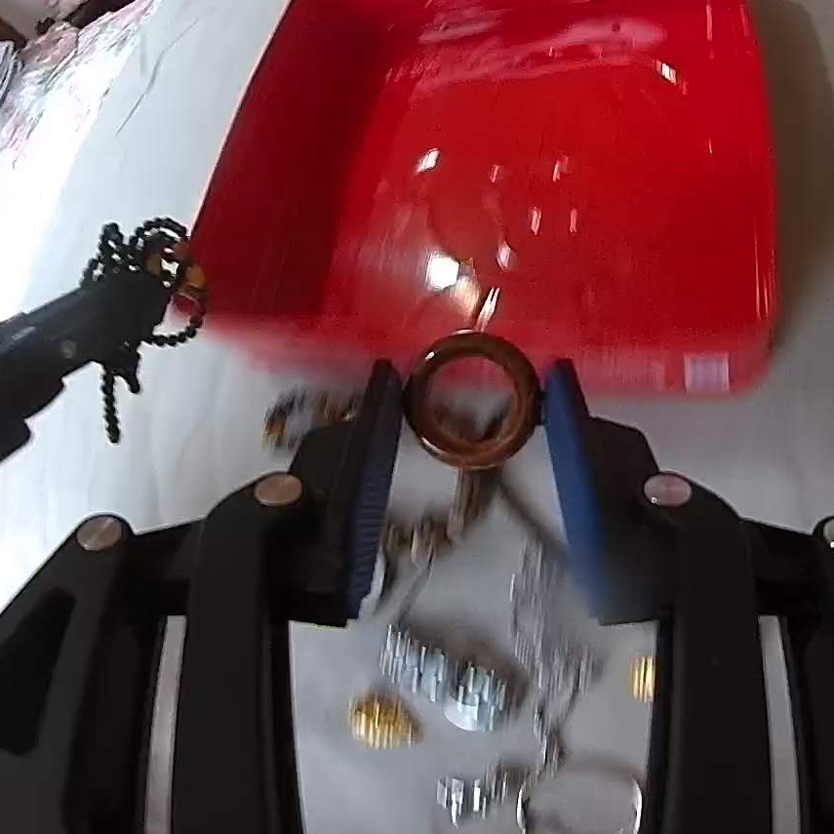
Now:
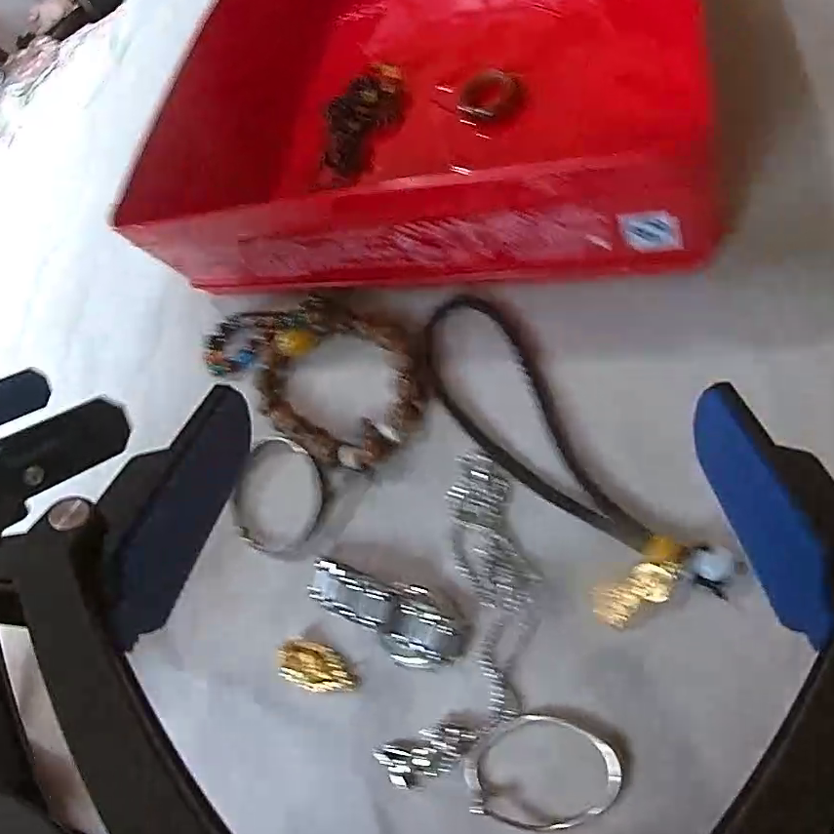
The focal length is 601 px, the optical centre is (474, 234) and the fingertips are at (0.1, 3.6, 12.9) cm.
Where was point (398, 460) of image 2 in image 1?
[460, 546]
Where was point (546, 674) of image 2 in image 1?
[589, 729]
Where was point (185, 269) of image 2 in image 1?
[240, 340]
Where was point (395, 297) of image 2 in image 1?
[455, 394]
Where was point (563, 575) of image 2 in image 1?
[606, 649]
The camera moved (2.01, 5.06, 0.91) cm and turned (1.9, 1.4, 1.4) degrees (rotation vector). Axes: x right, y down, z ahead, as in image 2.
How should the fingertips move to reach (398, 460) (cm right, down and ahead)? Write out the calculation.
Match in image 1: (460, 546)
Lens distortion: too large to triangulate
Estimated depth ≈ 20.4 cm
Right of the camera ≈ -2.7 cm
Down from the camera ≈ 8.1 cm
From the fingertips = (right, down, depth) − fingertips = (-2.7, 8.1, 20.4) − (0.1, 3.6, 12.9) = (-2.8, 4.5, 7.5) cm
Is that point where the fingertips would close? no
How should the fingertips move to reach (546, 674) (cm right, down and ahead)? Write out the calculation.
Match in image 1: (589, 729)
Lens distortion: too large to triangulate
Estimated depth ≈ 14.8 cm
Right of the camera ≈ 2.2 cm
Down from the camera ≈ 13.6 cm
From the fingertips = (right, down, depth) − fingertips = (2.2, 13.6, 14.8) − (0.1, 3.6, 12.9) = (2.1, 10.0, 1.9) cm
Is that point where the fingertips would close? no
